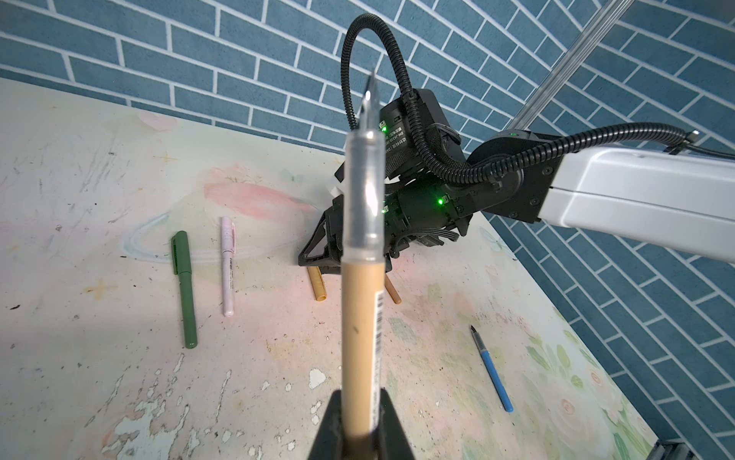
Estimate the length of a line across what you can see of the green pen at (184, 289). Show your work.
Physical size ≈ 13.7 cm
Edges: (178, 231), (191, 348)
Size in the image = √((191 − 178)² + (348 − 231)²) = 118 px
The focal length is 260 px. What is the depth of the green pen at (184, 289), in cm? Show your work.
Distance = focal length × physical size / size in the image = 260 × 13.7 / 118 = 30.2 cm
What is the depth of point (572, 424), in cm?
41.3
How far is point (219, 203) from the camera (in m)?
0.381
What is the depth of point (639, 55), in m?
0.552
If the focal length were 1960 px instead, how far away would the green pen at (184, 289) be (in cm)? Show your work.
Distance = focal length × physical size / size in the image = 1960 × 13.7 / 118 = 227.6 cm
